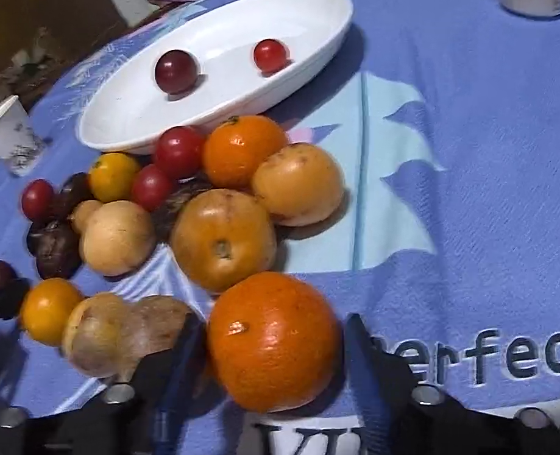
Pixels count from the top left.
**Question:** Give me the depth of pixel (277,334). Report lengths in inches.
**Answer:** 4.1 in

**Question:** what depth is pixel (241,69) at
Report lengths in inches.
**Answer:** 11.7 in

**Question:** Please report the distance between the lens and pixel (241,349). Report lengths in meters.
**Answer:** 0.106 m

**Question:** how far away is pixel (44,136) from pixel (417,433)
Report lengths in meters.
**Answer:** 0.549 m

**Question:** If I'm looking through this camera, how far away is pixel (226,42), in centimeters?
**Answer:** 35.4 cm

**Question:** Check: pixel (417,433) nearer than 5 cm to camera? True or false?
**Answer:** false

